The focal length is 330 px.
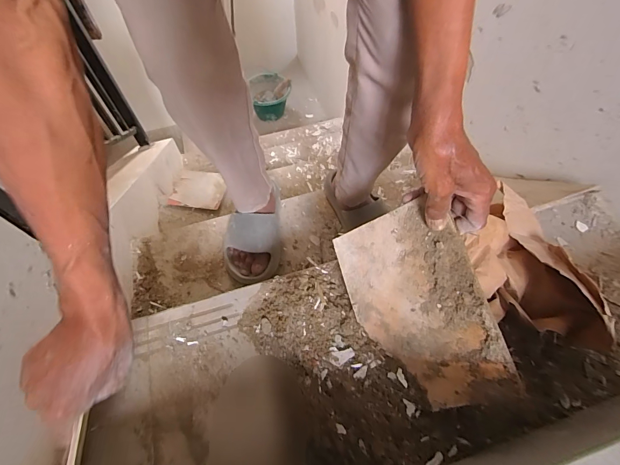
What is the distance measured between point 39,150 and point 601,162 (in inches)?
27.65

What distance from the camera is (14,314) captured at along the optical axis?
36.8 cm

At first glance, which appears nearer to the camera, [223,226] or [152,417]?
[152,417]

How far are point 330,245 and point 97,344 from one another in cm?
50.0

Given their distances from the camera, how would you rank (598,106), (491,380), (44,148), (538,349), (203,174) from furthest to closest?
(203,174), (598,106), (538,349), (491,380), (44,148)

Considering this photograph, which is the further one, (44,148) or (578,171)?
(578,171)

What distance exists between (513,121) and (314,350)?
0.599 meters

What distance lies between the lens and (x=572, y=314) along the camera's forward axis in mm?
412

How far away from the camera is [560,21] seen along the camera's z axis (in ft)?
1.698

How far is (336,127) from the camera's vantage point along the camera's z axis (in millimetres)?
1601

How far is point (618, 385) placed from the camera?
15.41 inches

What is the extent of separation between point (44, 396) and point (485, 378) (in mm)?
401

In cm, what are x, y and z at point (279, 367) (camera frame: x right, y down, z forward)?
(-4.0, 17.6, 42.7)

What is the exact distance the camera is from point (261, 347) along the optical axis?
0.439m

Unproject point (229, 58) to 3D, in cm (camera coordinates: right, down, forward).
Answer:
(-9.6, -20.6, 38.9)

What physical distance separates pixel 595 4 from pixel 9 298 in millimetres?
847

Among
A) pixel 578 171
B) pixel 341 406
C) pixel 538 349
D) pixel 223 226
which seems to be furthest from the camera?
pixel 223 226

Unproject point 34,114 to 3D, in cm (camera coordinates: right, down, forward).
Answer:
(-18.6, -7.9, 22.1)

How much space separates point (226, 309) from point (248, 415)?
141 millimetres

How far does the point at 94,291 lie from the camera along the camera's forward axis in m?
0.275

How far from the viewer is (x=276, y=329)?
44.0 centimetres

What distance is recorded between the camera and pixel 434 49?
0.283m

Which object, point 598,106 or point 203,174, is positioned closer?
point 598,106
